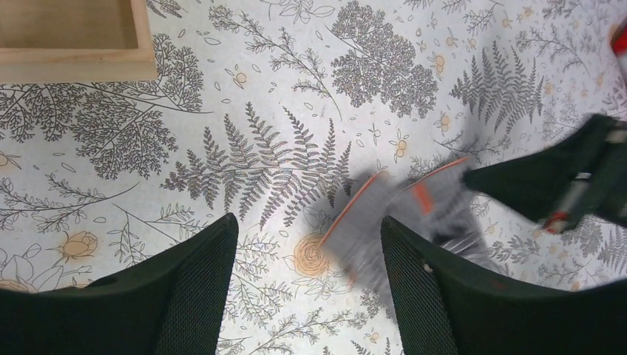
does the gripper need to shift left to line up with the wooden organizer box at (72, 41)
yes
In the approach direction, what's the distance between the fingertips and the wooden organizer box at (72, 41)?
I'd say 11.2 cm.
